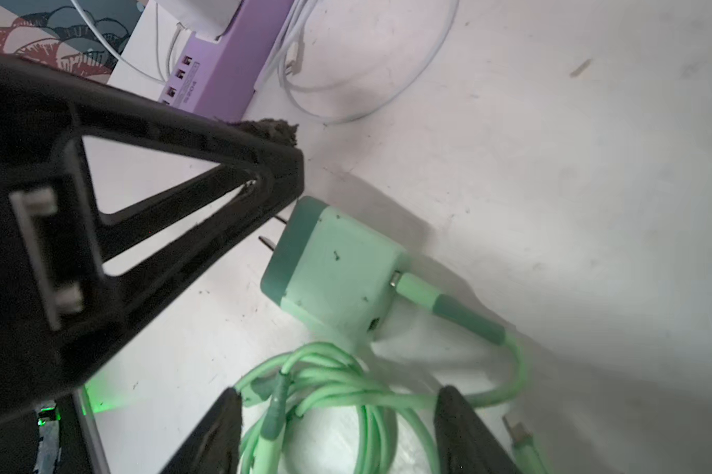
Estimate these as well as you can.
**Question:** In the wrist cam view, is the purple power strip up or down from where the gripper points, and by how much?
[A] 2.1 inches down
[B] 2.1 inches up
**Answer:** [B] 2.1 inches up

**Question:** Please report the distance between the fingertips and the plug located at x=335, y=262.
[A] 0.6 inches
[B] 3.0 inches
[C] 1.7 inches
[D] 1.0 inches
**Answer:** [C] 1.7 inches

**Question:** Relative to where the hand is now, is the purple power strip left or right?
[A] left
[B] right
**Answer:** [A] left

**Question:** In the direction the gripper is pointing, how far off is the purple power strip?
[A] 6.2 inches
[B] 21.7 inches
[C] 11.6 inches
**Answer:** [A] 6.2 inches

